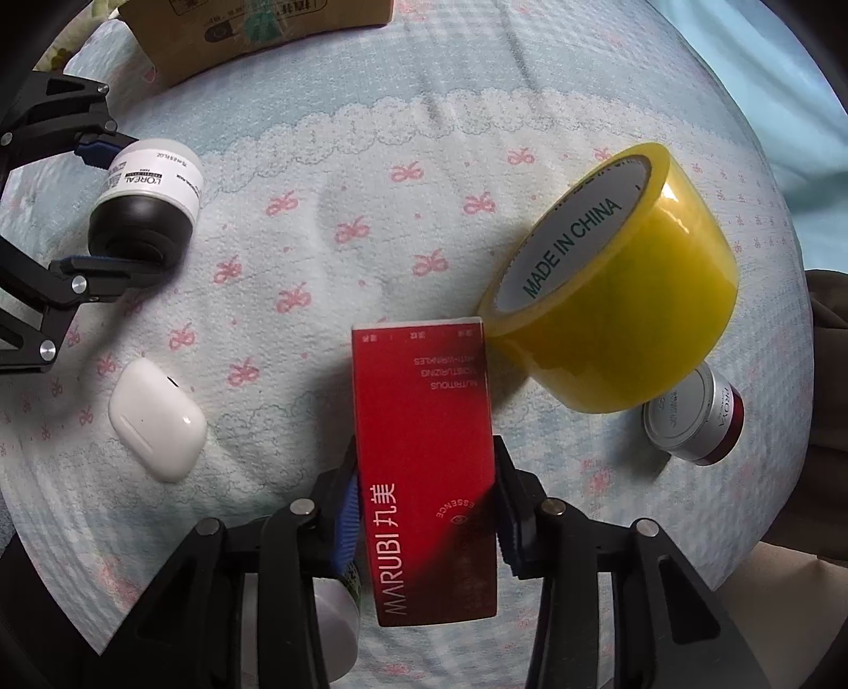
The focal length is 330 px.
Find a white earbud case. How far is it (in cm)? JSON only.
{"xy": [157, 424], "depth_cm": 10.6}
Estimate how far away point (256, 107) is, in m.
0.123
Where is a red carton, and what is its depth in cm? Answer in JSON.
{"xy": [424, 456], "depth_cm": 8.9}
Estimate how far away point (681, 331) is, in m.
0.059
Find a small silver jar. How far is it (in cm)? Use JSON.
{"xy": [695, 419], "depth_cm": 11.4}
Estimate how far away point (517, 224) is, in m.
0.141
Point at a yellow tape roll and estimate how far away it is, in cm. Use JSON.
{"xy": [615, 297], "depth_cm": 6.1}
